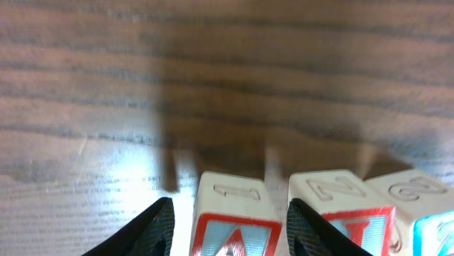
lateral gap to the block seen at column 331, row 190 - right by 4 centimeters
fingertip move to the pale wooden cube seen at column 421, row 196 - right by 8 centimeters, then up by 1 centimeter, then forward by 0 centimeters
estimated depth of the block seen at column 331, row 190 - 9 centimeters
